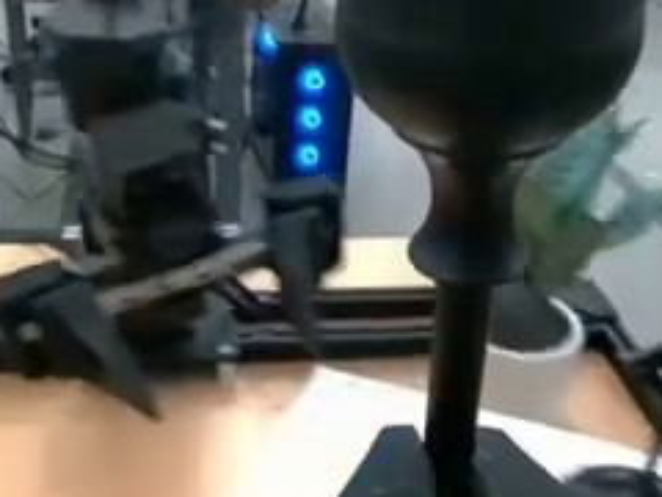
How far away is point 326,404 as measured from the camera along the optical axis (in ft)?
2.106

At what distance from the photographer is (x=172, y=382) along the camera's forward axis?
655 mm

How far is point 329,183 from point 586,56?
407mm

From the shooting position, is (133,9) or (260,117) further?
(260,117)

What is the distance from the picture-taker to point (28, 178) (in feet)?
7.932

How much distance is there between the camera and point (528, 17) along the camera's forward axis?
78 mm

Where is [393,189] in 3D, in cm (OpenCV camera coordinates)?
(19.7, -18.1, 282.4)

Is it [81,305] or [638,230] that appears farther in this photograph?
[638,230]

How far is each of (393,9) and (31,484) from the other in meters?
0.541

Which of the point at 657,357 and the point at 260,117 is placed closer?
the point at 657,357

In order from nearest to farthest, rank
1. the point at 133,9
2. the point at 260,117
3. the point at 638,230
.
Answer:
the point at 133,9 → the point at 638,230 → the point at 260,117

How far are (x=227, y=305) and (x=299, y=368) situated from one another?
7.7cm

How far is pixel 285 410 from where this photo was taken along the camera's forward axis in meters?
0.637

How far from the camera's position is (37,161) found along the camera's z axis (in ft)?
8.113

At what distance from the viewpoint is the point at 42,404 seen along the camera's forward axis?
0.624 metres

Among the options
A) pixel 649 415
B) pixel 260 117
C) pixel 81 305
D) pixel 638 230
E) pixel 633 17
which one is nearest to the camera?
pixel 633 17

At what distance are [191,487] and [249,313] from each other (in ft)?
0.563

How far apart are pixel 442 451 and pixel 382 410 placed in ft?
1.820

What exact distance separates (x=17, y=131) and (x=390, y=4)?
2.766 meters

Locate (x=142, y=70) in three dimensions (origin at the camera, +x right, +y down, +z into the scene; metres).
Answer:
(-0.095, -0.089, 0.466)

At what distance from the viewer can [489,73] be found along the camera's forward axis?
3.13 inches

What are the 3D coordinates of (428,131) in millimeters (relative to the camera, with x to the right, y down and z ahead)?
(9, -11, 84)

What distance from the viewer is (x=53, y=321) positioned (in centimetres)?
43.0
